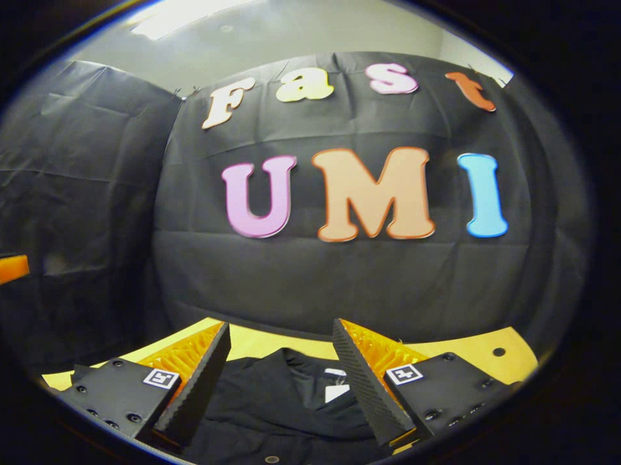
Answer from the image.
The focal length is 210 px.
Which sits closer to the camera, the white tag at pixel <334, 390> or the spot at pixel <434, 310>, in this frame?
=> The white tag at pixel <334, 390>
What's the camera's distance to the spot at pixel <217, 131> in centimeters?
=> 77.5 centimetres
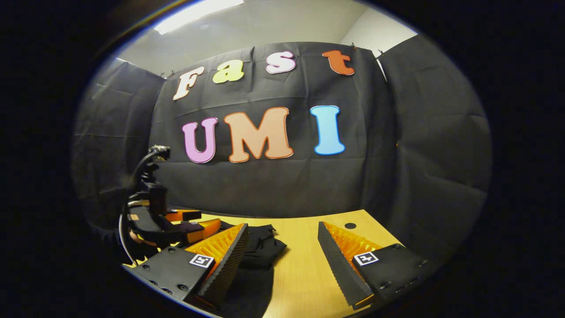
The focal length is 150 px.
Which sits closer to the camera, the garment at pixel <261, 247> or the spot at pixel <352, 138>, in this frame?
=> The garment at pixel <261, 247>
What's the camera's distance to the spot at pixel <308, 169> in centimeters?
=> 76.7 centimetres
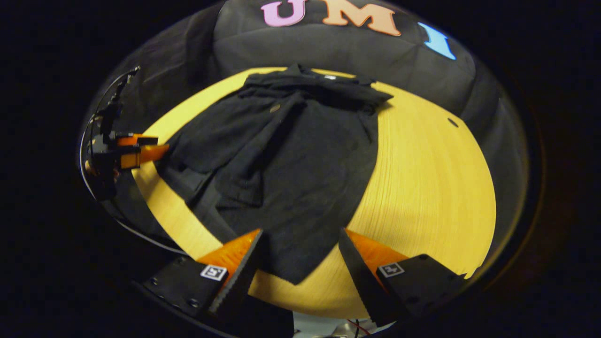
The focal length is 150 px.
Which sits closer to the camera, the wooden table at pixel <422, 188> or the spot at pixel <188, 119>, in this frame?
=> The wooden table at pixel <422, 188>
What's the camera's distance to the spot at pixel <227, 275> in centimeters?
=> 7.0 centimetres
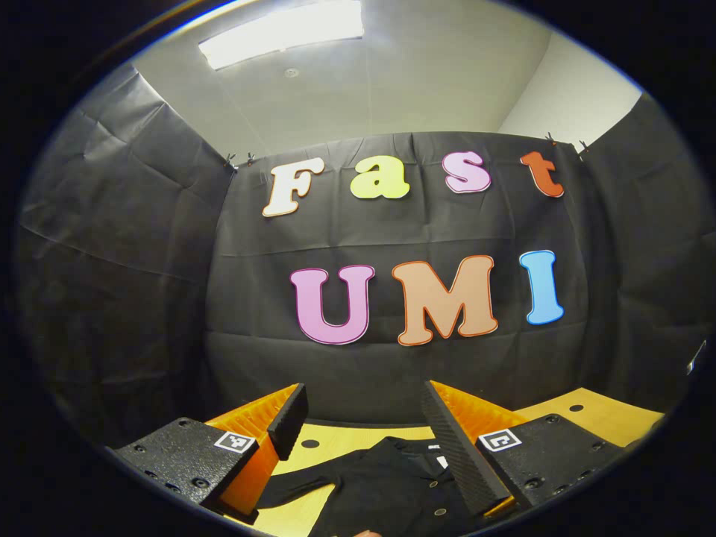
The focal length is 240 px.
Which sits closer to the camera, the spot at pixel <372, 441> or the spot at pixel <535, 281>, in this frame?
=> The spot at pixel <372, 441>
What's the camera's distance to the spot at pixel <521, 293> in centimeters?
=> 65.4 centimetres
